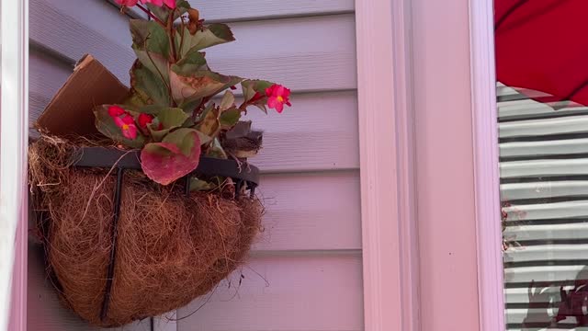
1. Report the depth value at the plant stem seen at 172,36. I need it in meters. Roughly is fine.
approx. 1.73 meters
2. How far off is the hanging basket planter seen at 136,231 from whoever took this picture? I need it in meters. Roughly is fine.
approx. 1.69 meters
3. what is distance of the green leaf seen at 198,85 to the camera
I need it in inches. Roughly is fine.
approx. 67 inches
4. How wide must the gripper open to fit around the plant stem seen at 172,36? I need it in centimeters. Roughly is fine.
approx. 1 centimeter
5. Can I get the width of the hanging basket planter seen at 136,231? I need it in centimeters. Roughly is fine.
approx. 31 centimeters
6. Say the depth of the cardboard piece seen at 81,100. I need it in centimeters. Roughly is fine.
approx. 174 centimeters
